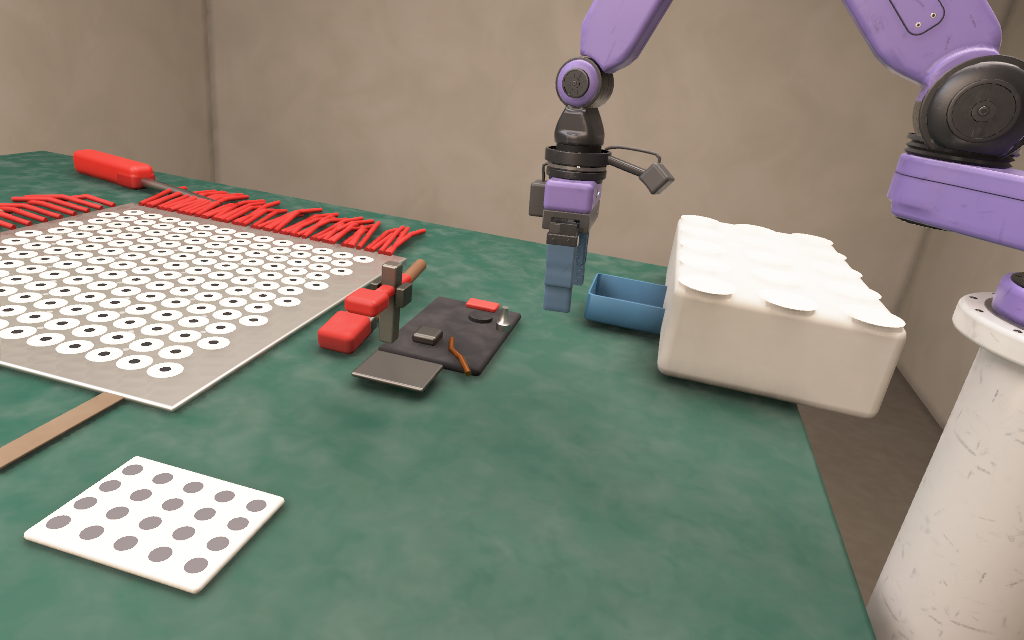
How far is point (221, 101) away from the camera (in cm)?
364.5

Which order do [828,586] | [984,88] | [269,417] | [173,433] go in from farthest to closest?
1. [269,417]
2. [173,433]
3. [828,586]
4. [984,88]

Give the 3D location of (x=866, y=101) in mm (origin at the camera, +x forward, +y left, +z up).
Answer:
(2866, -1582, 975)

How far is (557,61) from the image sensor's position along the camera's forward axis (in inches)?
123.20

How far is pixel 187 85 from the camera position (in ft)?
11.360

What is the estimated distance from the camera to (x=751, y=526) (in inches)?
23.54

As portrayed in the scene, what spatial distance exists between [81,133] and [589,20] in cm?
310.3

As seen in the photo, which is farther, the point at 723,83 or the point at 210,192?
the point at 723,83

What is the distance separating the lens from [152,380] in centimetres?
69.0

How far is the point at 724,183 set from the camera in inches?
123.24

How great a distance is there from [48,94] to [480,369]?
2.892 metres

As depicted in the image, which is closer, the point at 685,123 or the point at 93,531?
the point at 93,531

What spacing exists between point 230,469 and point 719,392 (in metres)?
0.595

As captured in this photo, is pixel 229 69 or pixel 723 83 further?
pixel 229 69

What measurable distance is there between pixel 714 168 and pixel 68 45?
9.656ft

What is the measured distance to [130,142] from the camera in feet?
10.419

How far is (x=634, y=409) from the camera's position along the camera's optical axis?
2.554ft

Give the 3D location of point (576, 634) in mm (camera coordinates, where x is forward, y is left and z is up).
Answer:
(460, -46, -225)

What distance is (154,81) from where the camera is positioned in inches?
127.64

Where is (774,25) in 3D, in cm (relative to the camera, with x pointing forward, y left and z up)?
(285.4, -116.7, 130.9)

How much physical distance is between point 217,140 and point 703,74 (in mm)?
2711

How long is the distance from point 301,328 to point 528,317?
344mm

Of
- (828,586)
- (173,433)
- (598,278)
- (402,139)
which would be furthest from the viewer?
(402,139)
